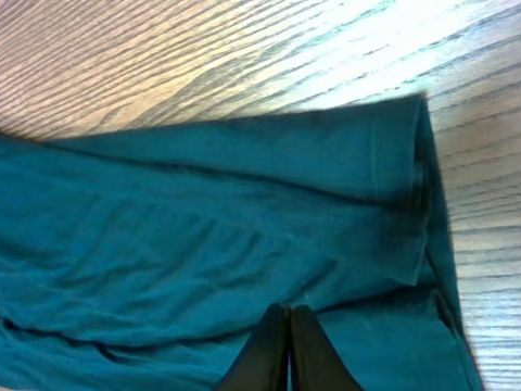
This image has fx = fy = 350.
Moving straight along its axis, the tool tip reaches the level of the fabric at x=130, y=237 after 163 mm.
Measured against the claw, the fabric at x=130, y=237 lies left.
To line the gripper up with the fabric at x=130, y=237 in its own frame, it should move 124 mm to the left and 74 mm down.
